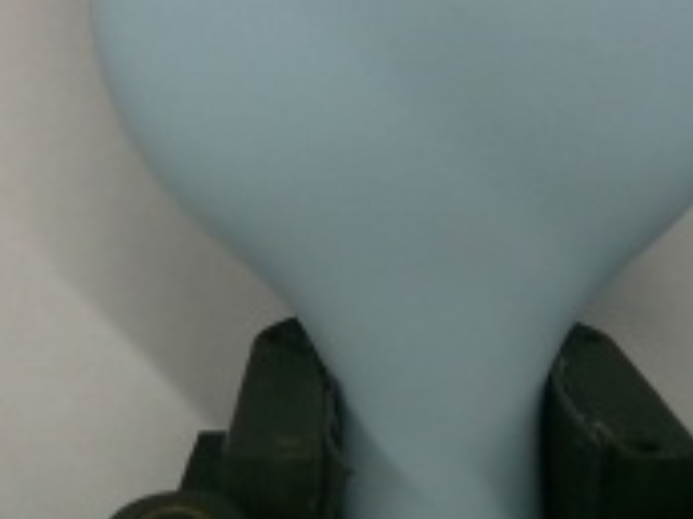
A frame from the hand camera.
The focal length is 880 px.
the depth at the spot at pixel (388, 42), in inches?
Approximately 2.9 inches.

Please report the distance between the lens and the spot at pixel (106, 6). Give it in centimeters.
Approximately 7.5 centimeters.

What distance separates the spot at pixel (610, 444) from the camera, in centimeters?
Approximately 6.8 centimeters.

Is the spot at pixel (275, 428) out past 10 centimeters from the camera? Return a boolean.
False

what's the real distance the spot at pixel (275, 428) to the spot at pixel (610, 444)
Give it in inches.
Approximately 1.0 inches.

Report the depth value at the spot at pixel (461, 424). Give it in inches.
Approximately 2.9 inches.

